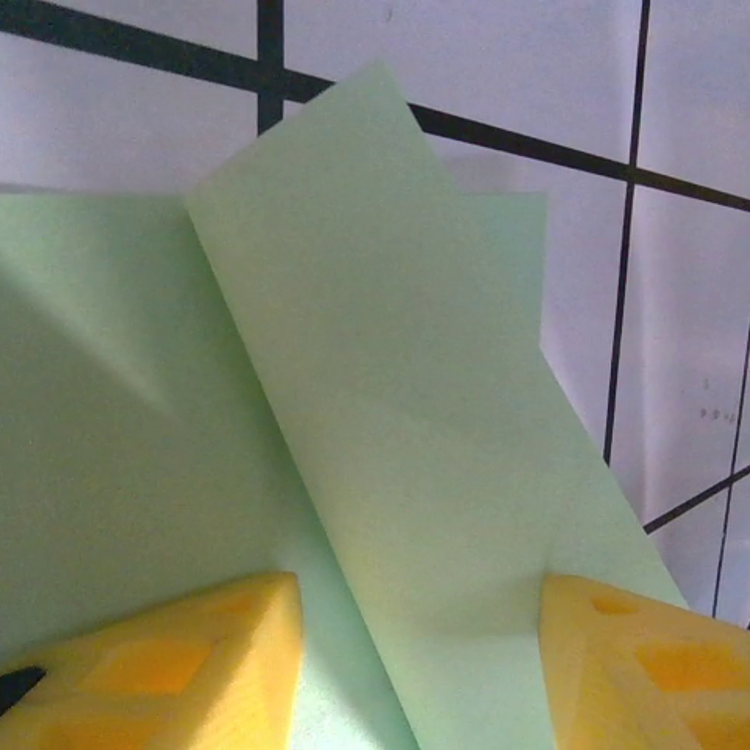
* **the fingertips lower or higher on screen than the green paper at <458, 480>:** lower
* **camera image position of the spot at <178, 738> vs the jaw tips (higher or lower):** lower
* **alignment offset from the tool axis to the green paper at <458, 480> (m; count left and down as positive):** (-0.01, -0.02)
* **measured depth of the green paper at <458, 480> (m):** 0.08
